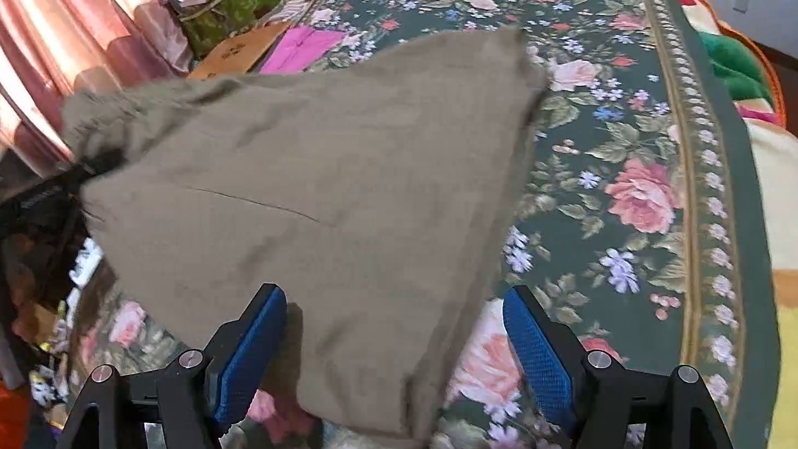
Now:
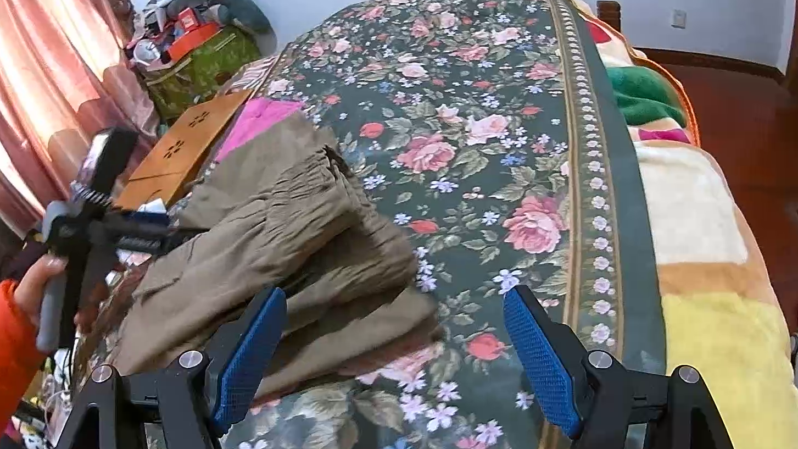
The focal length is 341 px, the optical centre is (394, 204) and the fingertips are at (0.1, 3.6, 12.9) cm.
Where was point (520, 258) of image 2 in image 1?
[630, 236]
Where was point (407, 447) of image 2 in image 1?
out of view
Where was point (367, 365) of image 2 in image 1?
[442, 379]
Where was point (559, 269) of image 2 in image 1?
[675, 257]
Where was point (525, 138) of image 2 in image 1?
[620, 92]
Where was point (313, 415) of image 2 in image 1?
out of view
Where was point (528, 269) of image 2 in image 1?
[640, 253]
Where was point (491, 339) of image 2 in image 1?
[603, 346]
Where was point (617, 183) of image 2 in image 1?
[731, 161]
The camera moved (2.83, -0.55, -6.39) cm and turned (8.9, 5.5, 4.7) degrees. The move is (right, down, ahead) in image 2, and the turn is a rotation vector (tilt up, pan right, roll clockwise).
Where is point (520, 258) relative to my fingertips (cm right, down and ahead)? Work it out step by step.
In image 1: (630, 236)
Lens distortion: too large to triangulate
Estimated depth ≈ 22.5 cm
Right of the camera ≈ 8.9 cm
Down from the camera ≈ 3.8 cm
From the fingertips = (right, down, depth) - fingertips = (8.9, 3.8, 22.5) - (0.1, 3.6, 12.9) = (8.8, 0.2, 9.6) cm
Would the fingertips close on that exact spot? no
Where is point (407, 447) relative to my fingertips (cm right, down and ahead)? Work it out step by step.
In image 1: out of view, so can't triangulate
Estimated depth ≈ 12.9 cm
Right of the camera ≈ 0.6 cm
Down from the camera ≈ 11.3 cm
From the fingertips = (right, down, depth) - fingertips = (0.6, 11.3, 12.9) - (0.1, 3.6, 12.9) = (0.5, 7.7, 0.0) cm
Would the fingertips close on that exact spot? no
